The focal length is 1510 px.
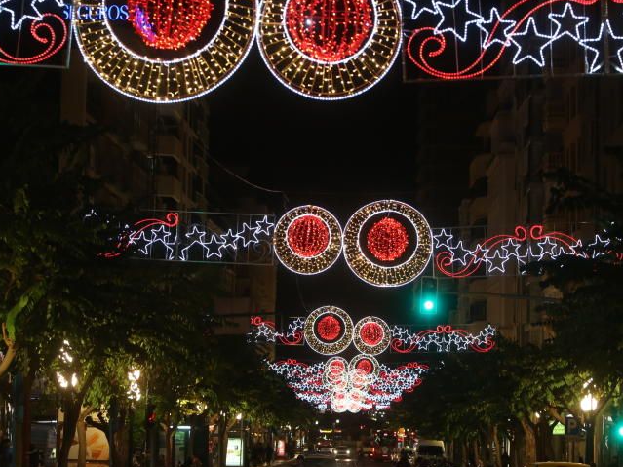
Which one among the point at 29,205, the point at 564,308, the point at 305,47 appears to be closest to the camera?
the point at 305,47

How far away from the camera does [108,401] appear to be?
45.4 metres

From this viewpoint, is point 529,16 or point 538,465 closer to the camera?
point 529,16

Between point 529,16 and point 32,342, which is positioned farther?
point 32,342

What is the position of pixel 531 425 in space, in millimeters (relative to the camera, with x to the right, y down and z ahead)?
(9735, 8486, 66641)

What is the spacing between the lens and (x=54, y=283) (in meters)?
31.6

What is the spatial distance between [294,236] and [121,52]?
814 inches

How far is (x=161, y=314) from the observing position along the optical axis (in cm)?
4008

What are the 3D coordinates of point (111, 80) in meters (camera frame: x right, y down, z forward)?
(-2.45, -1.88, 18.59)

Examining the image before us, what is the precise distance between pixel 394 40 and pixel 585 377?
32305mm

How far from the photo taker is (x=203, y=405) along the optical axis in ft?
235

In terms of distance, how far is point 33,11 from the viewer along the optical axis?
69.3 ft

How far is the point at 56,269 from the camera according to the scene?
30614 mm

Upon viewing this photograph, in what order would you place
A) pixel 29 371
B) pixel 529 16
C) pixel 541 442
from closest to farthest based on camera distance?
1. pixel 529 16
2. pixel 29 371
3. pixel 541 442

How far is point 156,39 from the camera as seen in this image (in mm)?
18400

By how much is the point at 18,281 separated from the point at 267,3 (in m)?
13.9

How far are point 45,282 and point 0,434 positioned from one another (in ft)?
136

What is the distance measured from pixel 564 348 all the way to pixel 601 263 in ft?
40.2

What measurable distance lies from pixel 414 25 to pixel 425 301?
79.9 ft

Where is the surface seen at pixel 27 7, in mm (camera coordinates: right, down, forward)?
(-3948, -3148, 21120)

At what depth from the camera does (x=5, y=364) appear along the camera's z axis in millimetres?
32292

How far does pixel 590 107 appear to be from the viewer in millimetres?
76109

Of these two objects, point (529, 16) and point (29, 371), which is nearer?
point (529, 16)
